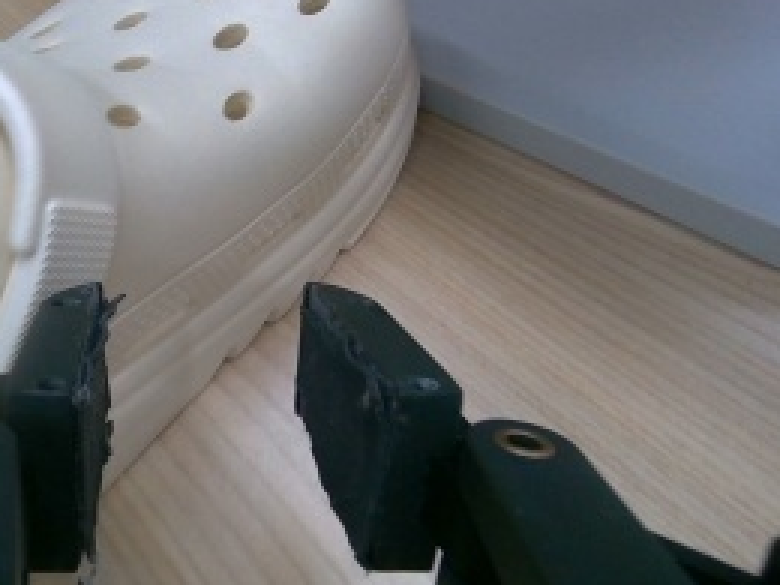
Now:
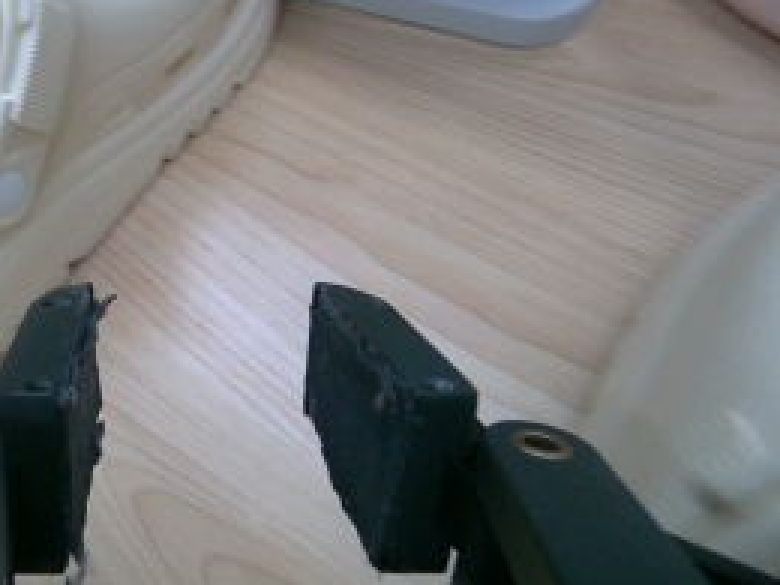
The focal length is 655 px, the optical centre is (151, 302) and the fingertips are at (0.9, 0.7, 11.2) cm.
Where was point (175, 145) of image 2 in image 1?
[243, 341]
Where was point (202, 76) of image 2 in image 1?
[298, 248]
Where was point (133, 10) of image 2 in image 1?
[217, 173]
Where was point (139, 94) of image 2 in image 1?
[205, 291]
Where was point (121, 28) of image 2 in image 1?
[195, 204]
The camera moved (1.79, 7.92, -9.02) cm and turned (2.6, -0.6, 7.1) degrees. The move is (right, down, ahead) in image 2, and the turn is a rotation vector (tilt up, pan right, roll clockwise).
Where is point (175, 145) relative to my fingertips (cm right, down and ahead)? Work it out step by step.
Same point in image 1: (243, 341)
Lens distortion: small
Without the rotation = (243, 341) rotated by (-2.6, 0.6, -7.1) degrees = (256, 359)
Disparity in y = 359 - 145 = 214 px
Pixels from centre = 359 - 302 = 57 px
Depth = (focal length · move down - pixels from centre · move ahead) / disparity = (655 · 7.92 - 57 · (-9.02)) / 214 = (5187.6 - (-514.14)) / 214 = 5701.74 / 214 = 26.6 cm
Right of the camera = (x - centre x) · depth / focal length = (175 - 151) · 26.6 / 655 = 1.0 cm
Down from the camera = (y - centre y) · depth / focal length = (145 - 302) · 26.6 / 655 = -6.4 cm
From the fingertips = (right, down, depth) - fingertips = (1.0, -6.4, 26.6) - (0.9, 0.7, 11.2) = (0.1, -7.1, 15.4) cm
Between the fingers? no
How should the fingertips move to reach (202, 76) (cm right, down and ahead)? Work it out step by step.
Same point in image 1: (298, 248)
Lens distortion: small
Without the rotation = (298, 248) rotated by (-2.6, 0.6, -7.1) degrees = (299, 260)
Disparity in y = 260 - 76 = 184 px
Pixels from centre = 260 - 302 = -42 px
Depth = (focal length · move down - pixels from centre · move ahead) / disparity = (655 · 7.92 - (-42) · (-9.02)) / 184 = (5187.6 - 378.84) / 184 = 4808.76 / 184 = 26.1 cm
Right of the camera = (x - centre x) · depth / focal length = (202 - 151) · 26.1 / 655 = 2.0 cm
Down from the camera = (y - centre y) · depth / focal length = (76 - 302) · 26.1 / 655 = -9.0 cm
From the fingertips = (right, down, depth) - fingertips = (2.0, -9.0, 26.1) - (0.9, 0.7, 11.2) = (1.1, -9.7, 14.9) cm
Between the fingers? no
